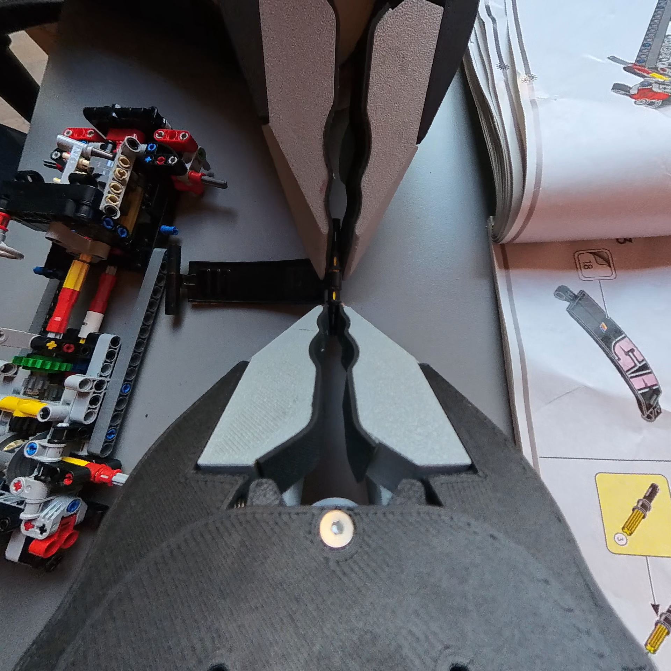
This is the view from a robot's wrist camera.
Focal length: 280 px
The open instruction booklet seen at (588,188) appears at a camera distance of 11.3cm.
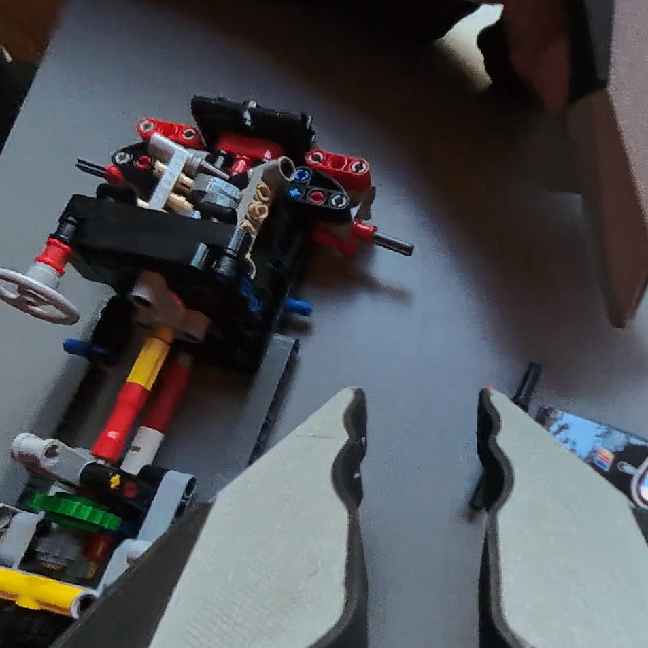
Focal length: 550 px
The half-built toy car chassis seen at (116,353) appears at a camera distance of 18.9cm.
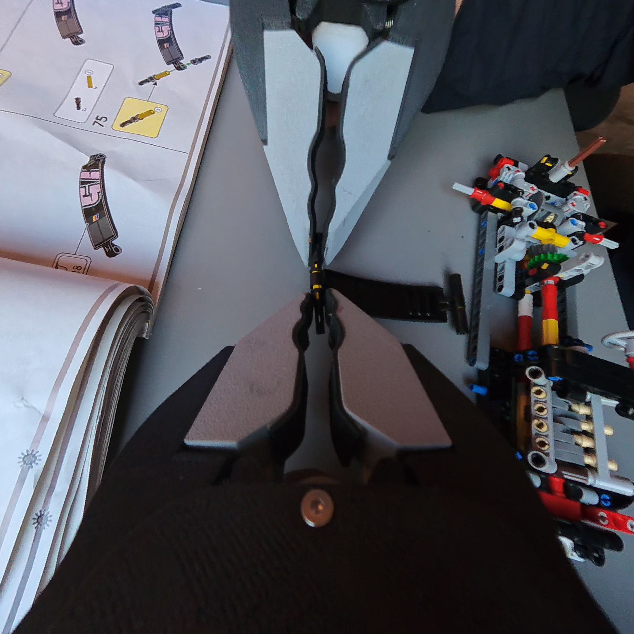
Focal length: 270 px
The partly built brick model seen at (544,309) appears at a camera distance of 16.6cm.
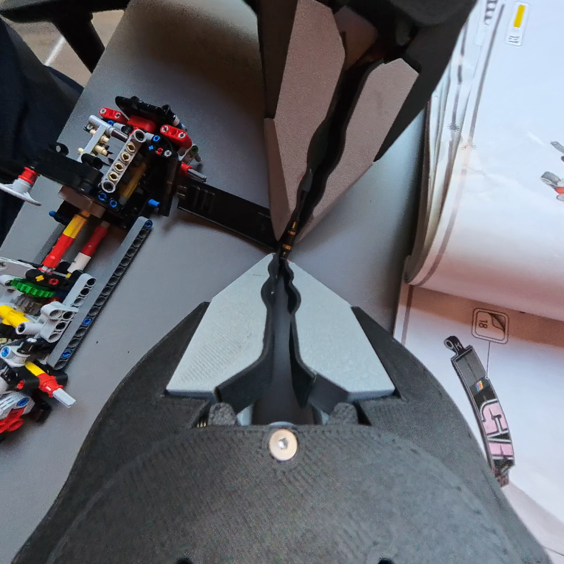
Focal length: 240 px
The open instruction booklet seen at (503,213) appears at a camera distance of 10.3cm.
